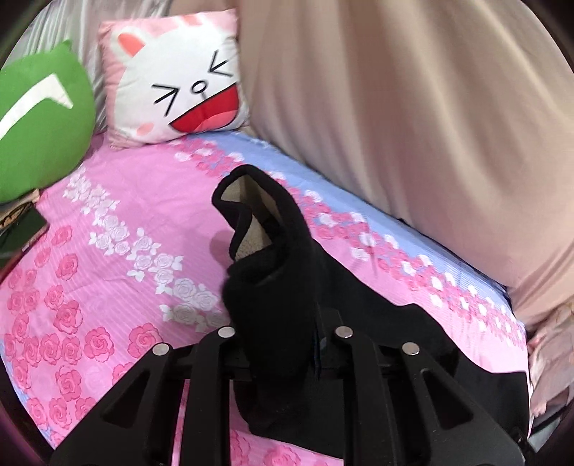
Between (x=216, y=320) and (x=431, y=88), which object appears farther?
(x=431, y=88)

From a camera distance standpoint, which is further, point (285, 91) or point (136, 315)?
point (285, 91)

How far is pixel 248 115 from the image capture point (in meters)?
0.519

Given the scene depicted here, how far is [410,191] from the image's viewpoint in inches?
15.91

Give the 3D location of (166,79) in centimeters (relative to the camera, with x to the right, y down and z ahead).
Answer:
(-24.0, -31.0, 31.6)

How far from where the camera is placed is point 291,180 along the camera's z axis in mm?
467

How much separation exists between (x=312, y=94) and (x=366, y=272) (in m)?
0.359

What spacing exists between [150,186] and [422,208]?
52.4 cm

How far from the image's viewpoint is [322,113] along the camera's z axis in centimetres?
40.5

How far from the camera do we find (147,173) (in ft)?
1.058

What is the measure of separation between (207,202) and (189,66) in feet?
1.019

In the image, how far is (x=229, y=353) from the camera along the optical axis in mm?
73

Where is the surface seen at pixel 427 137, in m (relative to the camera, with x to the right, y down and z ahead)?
(0.246, -0.165, 0.300)

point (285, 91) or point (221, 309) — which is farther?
point (285, 91)

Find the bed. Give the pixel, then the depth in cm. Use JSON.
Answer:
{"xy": [118, 222], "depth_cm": 23.0}

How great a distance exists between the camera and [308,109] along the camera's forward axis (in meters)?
0.415

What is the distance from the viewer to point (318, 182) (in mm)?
499

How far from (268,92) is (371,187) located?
0.326 m
